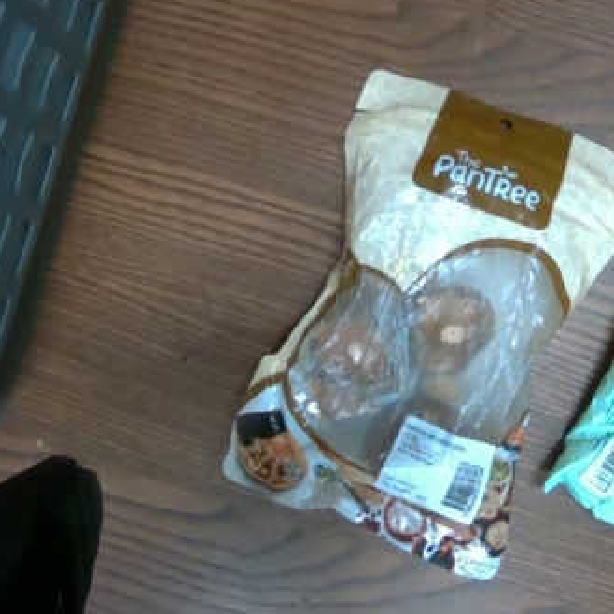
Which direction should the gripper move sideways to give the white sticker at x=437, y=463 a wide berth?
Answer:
left
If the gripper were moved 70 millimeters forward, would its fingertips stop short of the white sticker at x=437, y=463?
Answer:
yes
